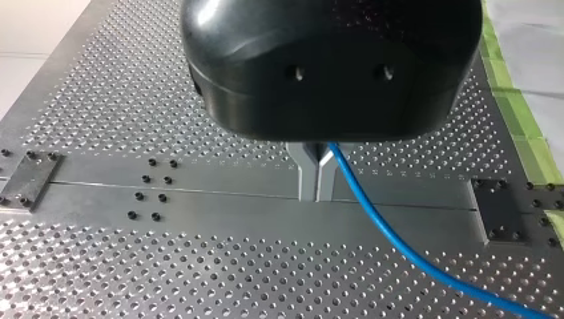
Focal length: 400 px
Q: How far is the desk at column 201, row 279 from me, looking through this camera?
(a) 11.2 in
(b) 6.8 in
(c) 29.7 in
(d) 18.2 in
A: d
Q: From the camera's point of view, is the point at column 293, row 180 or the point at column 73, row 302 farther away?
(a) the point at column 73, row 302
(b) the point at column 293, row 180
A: b
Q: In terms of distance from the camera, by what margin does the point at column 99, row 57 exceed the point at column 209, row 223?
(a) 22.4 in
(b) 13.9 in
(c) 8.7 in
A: c
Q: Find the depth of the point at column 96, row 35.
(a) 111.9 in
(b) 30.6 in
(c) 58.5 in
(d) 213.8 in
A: b
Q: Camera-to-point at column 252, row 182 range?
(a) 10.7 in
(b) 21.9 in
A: b
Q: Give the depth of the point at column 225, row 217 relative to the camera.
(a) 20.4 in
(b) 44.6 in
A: a
